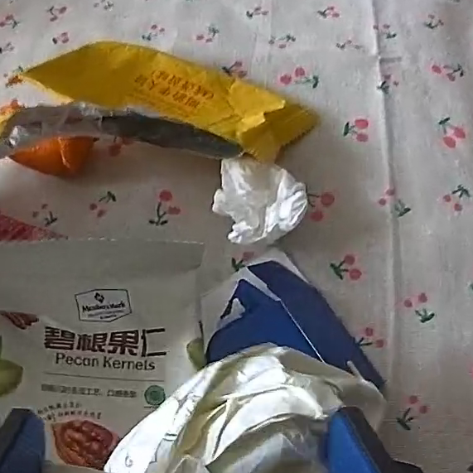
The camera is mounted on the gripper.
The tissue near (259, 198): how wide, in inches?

~1.4 inches

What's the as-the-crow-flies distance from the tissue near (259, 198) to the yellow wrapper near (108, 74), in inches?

~3.8 inches

